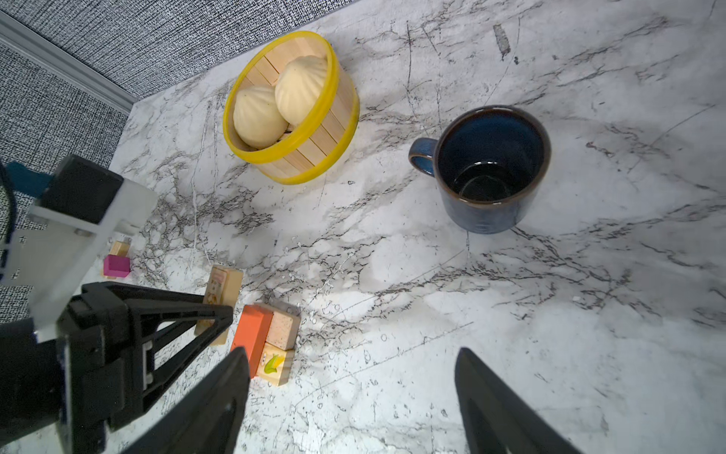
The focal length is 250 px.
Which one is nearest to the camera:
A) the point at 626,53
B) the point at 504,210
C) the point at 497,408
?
the point at 497,408

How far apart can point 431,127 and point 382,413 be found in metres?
0.253

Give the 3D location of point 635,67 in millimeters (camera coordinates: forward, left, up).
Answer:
(203, -227, 112)

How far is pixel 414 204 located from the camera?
0.250 meters

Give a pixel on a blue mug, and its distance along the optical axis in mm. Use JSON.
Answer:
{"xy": [491, 169], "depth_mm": 209}

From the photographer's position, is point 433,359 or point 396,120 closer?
point 433,359

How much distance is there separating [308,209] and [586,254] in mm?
255

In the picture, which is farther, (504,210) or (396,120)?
(396,120)

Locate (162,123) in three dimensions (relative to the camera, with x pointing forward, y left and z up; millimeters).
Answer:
(549, 411, 192)

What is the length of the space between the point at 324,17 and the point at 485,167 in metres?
0.361

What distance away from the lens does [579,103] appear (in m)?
0.213

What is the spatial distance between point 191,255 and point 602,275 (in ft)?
1.494

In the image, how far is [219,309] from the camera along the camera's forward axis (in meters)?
0.209

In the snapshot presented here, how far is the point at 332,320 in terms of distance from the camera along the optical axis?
0.825ft

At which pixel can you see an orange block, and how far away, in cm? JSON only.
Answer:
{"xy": [251, 333], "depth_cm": 25.2}

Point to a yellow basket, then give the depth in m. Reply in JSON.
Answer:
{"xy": [333, 83], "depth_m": 0.262}

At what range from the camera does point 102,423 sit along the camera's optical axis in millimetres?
134

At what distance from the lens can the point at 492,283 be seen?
0.664ft

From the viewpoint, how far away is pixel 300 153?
0.909ft

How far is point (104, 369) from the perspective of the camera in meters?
0.135
